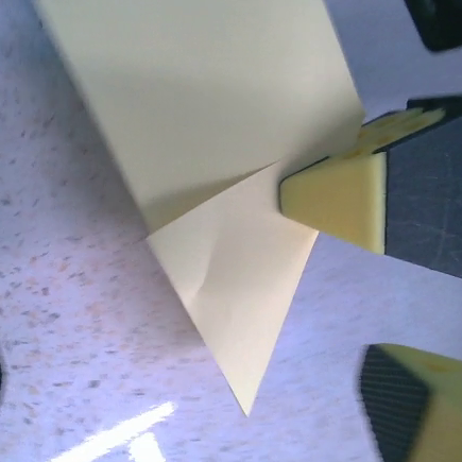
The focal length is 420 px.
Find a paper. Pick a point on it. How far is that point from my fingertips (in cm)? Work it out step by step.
Where the fingertips would meet: at (179, 361), depth ≈ 9.3 cm
Paper: at (206, 62), depth ≈ 14.7 cm
Forward = object depth - fingertip depth = 14.7 - 9.3 = 5.4 cm
Right of the fingertips ≈ 1.0 cm
Down from the fingertips ≈ -8.7 cm
Straight-line distance = sqrt(forward^2 + right^2 + down^2) = sqrt(5.4^2 + 1.0^2 + (-8.7)^2) = 10.3 cm
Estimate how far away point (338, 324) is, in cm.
29.0
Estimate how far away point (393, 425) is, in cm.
8.0
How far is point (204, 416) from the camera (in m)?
0.218
